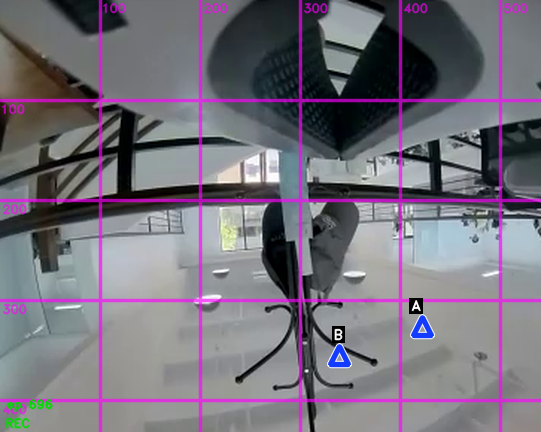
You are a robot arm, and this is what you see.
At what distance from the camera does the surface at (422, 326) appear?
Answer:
13.5 feet
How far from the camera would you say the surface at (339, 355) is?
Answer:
12.5 feet
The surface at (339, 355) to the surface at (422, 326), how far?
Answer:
7.7 feet
